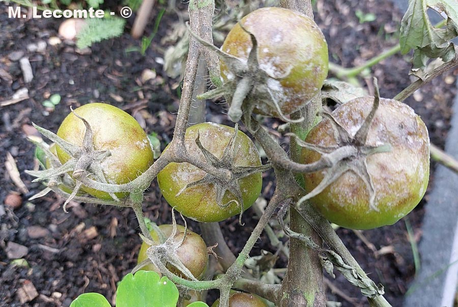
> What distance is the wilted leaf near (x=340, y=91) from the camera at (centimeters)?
30.8
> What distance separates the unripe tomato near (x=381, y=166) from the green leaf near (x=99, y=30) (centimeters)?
25.7
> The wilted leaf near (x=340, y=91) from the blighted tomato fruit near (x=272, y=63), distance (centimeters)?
9.6
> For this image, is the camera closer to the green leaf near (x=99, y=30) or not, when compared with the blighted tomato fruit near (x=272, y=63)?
no
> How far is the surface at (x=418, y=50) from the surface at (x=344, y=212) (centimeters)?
11.5
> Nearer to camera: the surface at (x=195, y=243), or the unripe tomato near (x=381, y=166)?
unripe tomato near (x=381, y=166)
